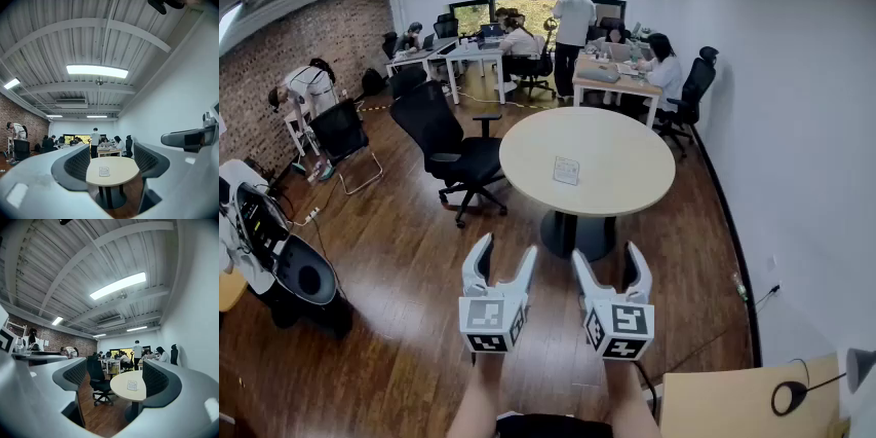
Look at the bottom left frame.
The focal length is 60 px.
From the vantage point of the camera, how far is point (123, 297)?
1332 millimetres

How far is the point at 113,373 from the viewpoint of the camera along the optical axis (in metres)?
1.41

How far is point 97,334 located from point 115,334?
5.417 ft

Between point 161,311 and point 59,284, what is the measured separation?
151.27 inches

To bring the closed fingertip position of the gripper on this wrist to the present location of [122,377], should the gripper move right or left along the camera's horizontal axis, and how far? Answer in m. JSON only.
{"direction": "right", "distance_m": 0.213}

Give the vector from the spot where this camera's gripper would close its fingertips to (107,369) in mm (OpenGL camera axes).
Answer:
(-116, -2022, -2837)

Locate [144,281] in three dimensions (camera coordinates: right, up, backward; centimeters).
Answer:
(93.7, 127.4, -139.7)

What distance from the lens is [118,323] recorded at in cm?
334.9

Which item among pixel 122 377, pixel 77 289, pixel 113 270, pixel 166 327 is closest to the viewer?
pixel 122 377

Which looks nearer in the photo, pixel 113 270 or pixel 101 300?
pixel 113 270

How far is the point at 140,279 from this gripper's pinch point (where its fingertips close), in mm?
1272

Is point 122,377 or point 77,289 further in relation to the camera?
point 77,289

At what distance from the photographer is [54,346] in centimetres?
311.5

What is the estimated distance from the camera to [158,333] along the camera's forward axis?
3.52 m

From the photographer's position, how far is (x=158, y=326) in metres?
3.31

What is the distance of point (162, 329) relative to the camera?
9.627ft

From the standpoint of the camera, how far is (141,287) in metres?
1.60

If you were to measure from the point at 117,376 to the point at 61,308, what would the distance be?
10.321 ft

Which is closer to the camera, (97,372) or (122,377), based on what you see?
(122,377)

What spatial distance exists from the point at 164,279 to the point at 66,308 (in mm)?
3592

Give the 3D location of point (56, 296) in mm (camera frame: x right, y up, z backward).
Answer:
(-1832, 1082, -1766)

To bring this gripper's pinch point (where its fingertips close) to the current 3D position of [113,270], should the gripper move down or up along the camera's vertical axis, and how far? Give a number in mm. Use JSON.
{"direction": "up", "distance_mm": 1366}

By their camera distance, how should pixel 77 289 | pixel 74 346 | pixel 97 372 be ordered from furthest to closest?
pixel 74 346 → pixel 77 289 → pixel 97 372

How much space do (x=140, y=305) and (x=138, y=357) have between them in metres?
2.35

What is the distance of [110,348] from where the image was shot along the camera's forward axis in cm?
536.4

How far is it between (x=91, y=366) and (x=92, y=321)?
2.66 metres
